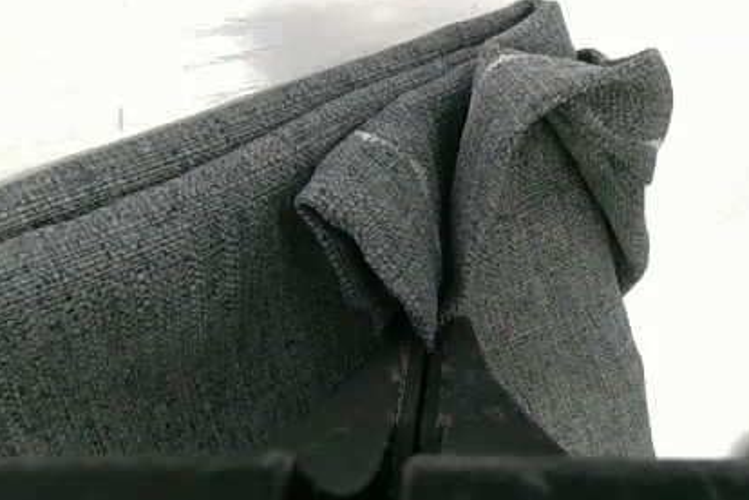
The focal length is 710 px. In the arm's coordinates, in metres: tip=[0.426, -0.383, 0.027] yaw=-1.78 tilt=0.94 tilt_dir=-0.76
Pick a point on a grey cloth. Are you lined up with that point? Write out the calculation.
Grey cloth: pixel (172, 288)
Spot straight below the gripper: (410, 318)
Gap right in the picture ≈ -0.052 m
Gap up in the picture ≈ 0.014 m
Picture right, in the arm's axes = (cos(yaw), sin(yaw)) = (cos(-1.78), sin(-1.78)) = (-0.208, -0.978)
Picture up, in the arm's axes = (-sin(yaw), cos(yaw)) = (0.978, -0.208)
Move = gap right × picture right + gap up × picture up = -0.052 × (-0.208, -0.978) + 0.014 × (0.978, -0.208) = (0.025, 0.048) m
New position = tip + move = (0.426, -0.383) + (0.025, 0.048) = (0.451, -0.335) m
Length of the move = √(0.025² + 0.048²) = 0.054 m
Lined up (within 0.02 m)? 0.054 ≥ 0.02, so no
